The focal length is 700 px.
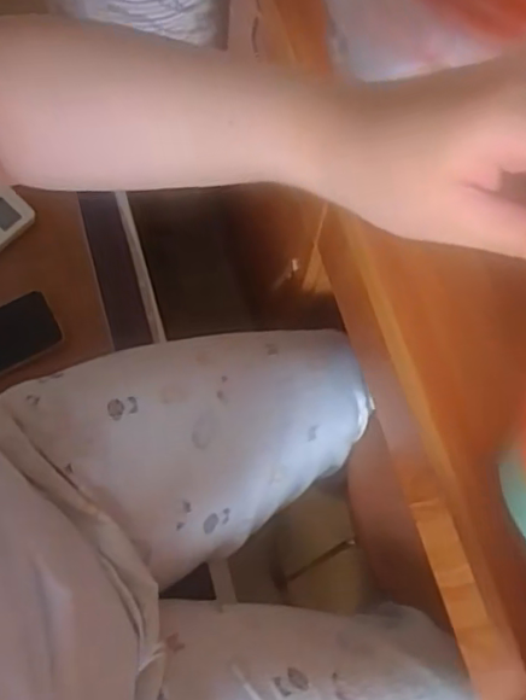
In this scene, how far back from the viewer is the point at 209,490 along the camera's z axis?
1.948 feet

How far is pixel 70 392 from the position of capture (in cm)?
59.7

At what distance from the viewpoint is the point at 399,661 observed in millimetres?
567

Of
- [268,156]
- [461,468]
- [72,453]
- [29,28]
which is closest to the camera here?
[268,156]

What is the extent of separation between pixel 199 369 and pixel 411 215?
353mm

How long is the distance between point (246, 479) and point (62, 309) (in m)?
0.313

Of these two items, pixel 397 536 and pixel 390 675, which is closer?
pixel 390 675

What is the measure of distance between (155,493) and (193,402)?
3.33 inches

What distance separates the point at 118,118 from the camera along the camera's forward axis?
14.14 inches

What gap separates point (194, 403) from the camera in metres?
0.601

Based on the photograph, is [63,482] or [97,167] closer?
[97,167]

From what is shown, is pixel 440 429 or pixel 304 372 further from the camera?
pixel 304 372

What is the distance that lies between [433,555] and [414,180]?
343mm

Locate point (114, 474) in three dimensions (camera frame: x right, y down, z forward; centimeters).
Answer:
(-12.1, 10.2, 55.8)

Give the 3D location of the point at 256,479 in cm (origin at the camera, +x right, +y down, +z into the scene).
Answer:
(-0.6, 11.6, 61.7)

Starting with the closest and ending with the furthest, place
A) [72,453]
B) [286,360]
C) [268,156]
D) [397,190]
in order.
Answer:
1. [397,190]
2. [268,156]
3. [72,453]
4. [286,360]

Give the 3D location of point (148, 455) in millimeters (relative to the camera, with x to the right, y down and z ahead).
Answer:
(-95, 88, 573)

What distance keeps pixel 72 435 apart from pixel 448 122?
0.401 meters

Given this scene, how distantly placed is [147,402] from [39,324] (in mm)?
249

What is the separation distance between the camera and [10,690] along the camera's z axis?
0.343 metres

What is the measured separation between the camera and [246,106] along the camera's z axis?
1.043 feet

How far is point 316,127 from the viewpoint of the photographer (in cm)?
29.9

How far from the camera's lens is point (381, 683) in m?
0.545
